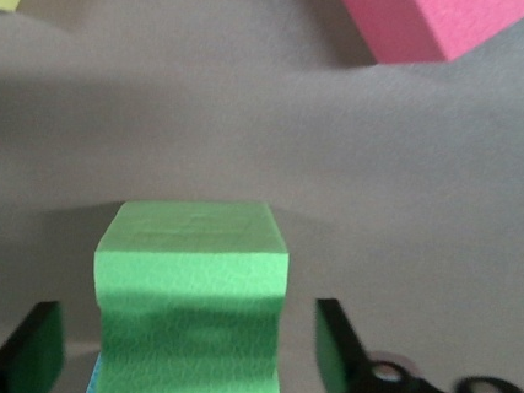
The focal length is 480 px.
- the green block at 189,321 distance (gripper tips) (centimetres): 1.9
